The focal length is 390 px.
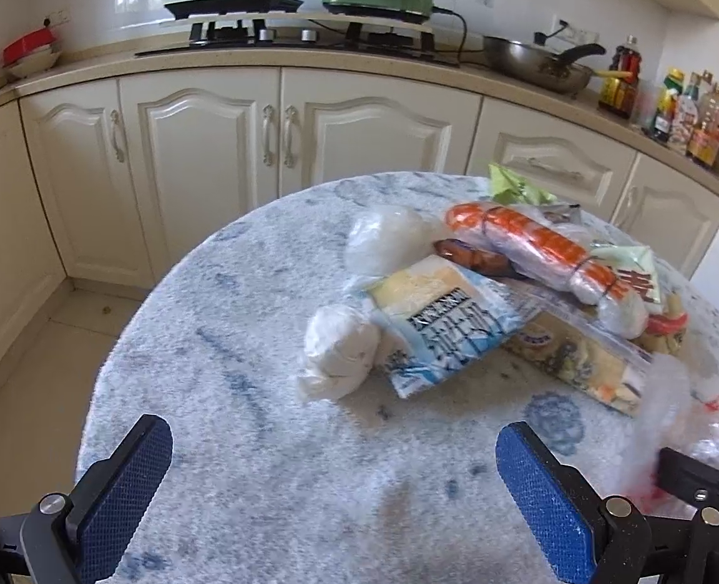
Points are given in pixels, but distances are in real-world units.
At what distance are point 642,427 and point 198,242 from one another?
1.044 metres

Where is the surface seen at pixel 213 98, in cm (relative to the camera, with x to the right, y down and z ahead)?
(-31.0, -42.8, 73.5)

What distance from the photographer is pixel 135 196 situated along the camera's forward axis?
0.907 metres

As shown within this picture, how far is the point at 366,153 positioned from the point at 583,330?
68.8 centimetres

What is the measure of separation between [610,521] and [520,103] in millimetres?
825

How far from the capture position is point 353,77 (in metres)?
0.699

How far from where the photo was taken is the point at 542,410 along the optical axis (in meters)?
0.208

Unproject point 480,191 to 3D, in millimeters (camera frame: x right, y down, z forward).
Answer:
(135, -112, 412)

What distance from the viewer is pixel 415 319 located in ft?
0.690

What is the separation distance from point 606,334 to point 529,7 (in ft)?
4.220

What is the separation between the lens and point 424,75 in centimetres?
68.4

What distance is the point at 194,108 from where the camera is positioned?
2.455 ft

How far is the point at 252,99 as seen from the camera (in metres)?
0.737

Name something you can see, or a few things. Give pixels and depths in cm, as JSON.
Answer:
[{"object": "white wad", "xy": [341, 352], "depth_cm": 18.7}]

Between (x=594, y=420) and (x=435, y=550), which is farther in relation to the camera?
(x=594, y=420)

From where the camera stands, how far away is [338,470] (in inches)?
6.63

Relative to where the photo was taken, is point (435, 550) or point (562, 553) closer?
point (562, 553)

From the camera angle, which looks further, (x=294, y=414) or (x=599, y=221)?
(x=599, y=221)
